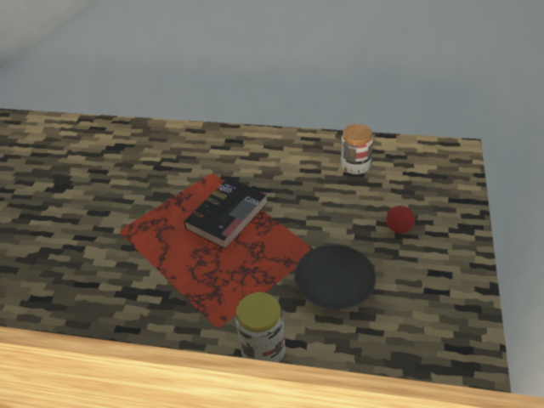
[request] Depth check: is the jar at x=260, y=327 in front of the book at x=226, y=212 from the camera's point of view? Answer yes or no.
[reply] Yes
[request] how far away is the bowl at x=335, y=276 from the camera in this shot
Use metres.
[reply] It's 1.29 m away.
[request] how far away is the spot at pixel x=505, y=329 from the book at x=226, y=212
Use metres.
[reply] It comes to 1.22 m.
